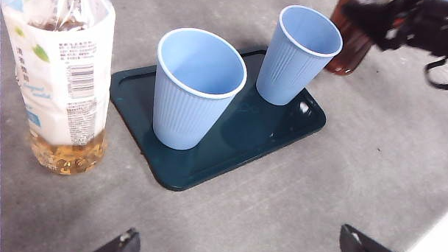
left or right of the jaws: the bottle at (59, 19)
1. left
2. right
1. left
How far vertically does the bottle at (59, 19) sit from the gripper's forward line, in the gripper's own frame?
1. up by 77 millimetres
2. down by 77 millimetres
1. up by 77 millimetres
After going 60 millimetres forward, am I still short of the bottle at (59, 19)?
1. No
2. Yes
2. Yes
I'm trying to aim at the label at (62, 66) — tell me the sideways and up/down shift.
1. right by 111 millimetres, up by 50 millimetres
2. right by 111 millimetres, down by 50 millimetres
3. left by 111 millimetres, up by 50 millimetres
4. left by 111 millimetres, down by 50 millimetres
3. left by 111 millimetres, up by 50 millimetres
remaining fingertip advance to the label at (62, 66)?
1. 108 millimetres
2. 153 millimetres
1. 108 millimetres
